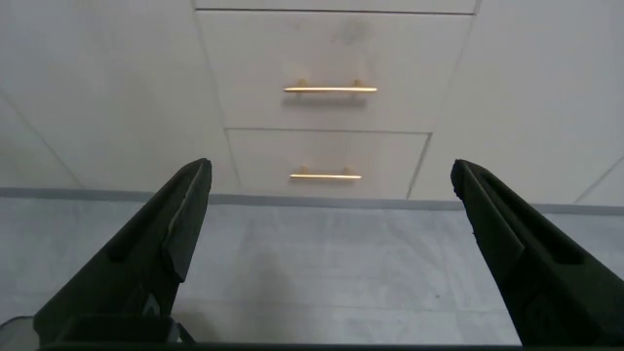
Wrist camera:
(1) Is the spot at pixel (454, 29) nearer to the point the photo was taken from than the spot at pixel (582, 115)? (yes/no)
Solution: Yes
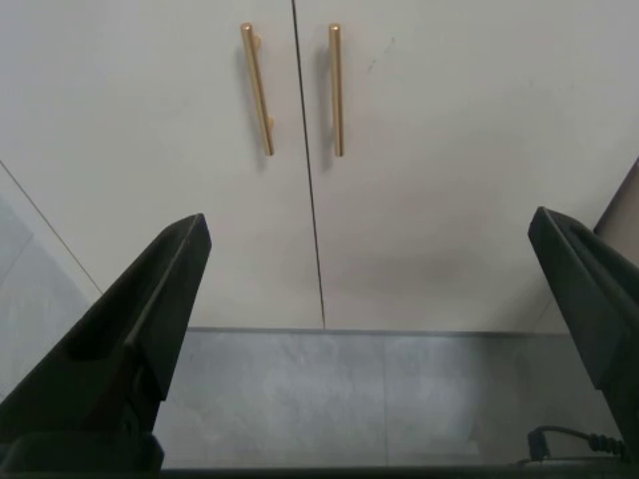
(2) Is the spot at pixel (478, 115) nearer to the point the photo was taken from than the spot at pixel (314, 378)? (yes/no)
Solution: Yes
